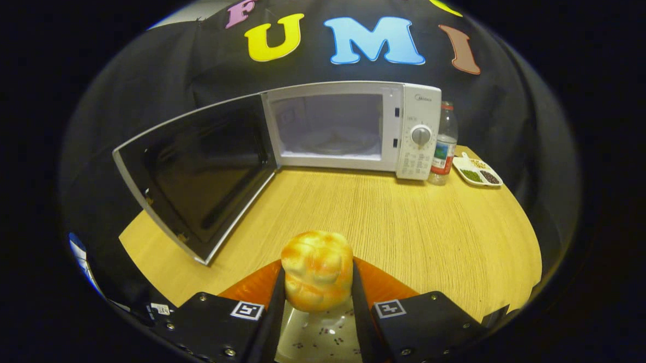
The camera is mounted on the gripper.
At what distance from the camera does the spot at pixel (x=225, y=97) appear?
A: 14.9 in B: 28.6 in C: 4.0 in D: 7.8 in
Answer:
B
How far does the golden bread roll seen at (x=318, y=271) lie from the point of view of this shot?
A: 0.9 in B: 1.9 in C: 8.1 in D: 3.9 in
Answer:
D
Work out how far the round dial seen at (x=421, y=134) is from the camera's viewpoint.
A: 11.8 in B: 24.8 in C: 5.7 in
Answer:
A
How far does the light wooden worktop seen at (x=380, y=221) lie from the point of view of this shot?
A: 11.9 in B: 6.4 in C: 22.1 in D: 41.3 in
Answer:
A
How far from the camera would you say the spot at pixel (x=357, y=73) is?
A: 21.0 in B: 41.5 in C: 10.7 in D: 81.8 in
Answer:
A
Of the two, the spot at pixel (x=224, y=245) and the spot at pixel (x=394, y=252), which is closest to the camera?
A: the spot at pixel (x=394, y=252) B: the spot at pixel (x=224, y=245)
Answer:
A
